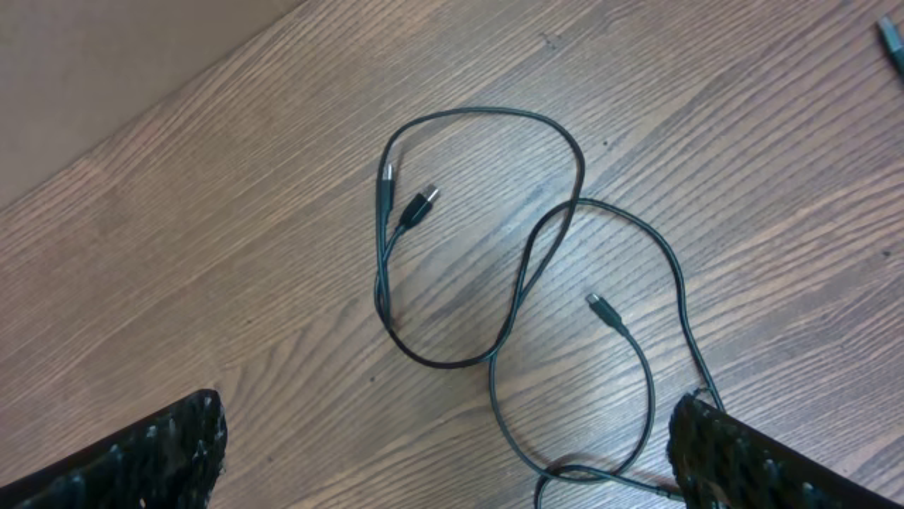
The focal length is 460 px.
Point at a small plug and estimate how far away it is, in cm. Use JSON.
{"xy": [418, 207], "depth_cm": 37.6}
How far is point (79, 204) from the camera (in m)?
0.433
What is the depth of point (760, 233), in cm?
34.3
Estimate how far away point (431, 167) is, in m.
0.384
